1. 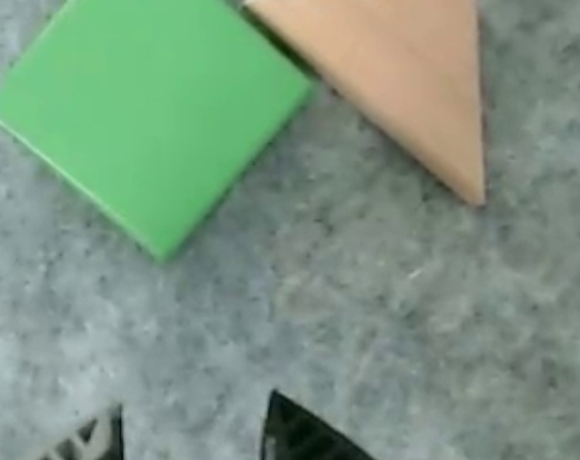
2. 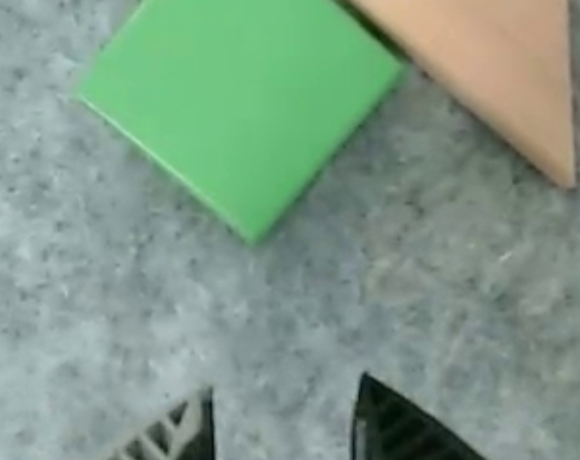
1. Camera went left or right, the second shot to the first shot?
right
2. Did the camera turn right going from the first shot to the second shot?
no
